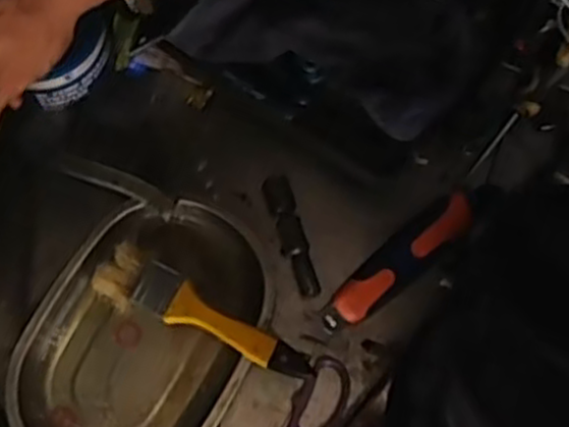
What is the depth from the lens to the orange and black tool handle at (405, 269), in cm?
58.2
